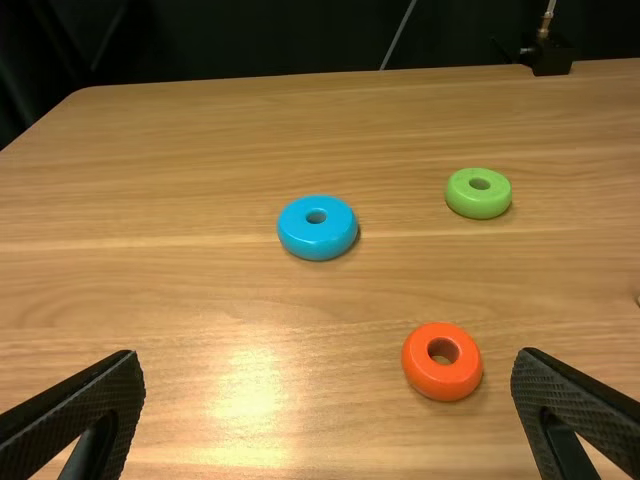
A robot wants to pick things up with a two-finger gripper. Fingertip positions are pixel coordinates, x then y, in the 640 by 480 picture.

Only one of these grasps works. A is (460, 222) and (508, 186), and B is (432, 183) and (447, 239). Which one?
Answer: A

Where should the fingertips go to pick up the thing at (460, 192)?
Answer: [[433, 190], [523, 208]]

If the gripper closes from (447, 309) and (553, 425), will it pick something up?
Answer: No

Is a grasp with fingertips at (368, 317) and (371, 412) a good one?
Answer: No

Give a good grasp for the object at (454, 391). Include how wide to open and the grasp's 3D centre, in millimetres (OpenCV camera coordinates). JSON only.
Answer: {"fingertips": [[384, 349], [499, 390]], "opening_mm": 64, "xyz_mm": [65, 73, 218]}

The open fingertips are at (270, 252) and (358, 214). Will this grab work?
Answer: Yes

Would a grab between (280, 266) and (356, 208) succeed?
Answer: Yes

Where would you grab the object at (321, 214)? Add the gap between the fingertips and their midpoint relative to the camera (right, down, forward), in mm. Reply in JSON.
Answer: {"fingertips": [[265, 238], [370, 228]], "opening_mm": 83, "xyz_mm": [-4, -4, 308]}

